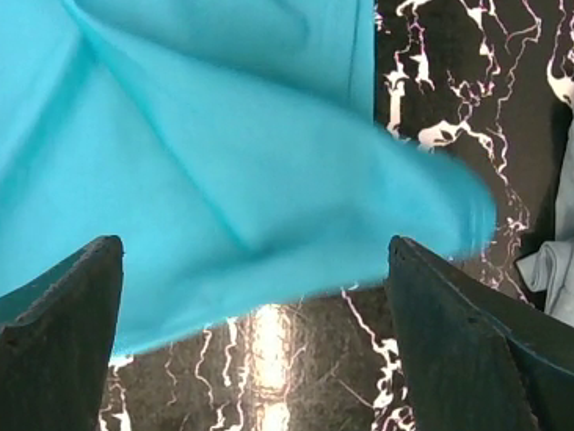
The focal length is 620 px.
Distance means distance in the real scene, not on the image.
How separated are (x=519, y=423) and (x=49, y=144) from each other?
310 millimetres

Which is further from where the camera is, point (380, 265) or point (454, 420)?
point (380, 265)

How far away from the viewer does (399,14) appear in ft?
1.117

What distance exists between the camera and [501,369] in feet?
0.275

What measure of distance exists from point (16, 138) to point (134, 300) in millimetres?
110

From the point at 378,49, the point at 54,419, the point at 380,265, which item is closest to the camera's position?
the point at 54,419

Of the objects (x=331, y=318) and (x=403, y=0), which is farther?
(x=331, y=318)

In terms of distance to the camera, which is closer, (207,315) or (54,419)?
(54,419)

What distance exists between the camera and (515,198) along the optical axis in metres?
0.358

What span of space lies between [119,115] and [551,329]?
286 mm

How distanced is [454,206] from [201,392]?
0.179 metres

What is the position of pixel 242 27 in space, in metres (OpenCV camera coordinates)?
(-0.025, -0.103, 0.329)

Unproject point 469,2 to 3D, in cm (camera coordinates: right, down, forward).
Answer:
(10.3, -12.0, 34.2)

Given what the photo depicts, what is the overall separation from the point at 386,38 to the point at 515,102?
8.2cm

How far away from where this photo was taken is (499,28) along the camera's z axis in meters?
0.345

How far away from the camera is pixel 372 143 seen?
312mm

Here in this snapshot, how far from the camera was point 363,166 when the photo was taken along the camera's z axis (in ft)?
1.032

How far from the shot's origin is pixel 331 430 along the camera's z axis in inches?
14.62

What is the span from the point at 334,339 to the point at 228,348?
0.204ft

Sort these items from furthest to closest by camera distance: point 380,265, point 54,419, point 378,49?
point 378,49, point 380,265, point 54,419

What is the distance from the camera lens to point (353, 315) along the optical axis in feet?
1.190

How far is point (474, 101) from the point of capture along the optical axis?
13.75 inches

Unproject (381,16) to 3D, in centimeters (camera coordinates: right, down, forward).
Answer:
(5.3, -11.2, 34.0)
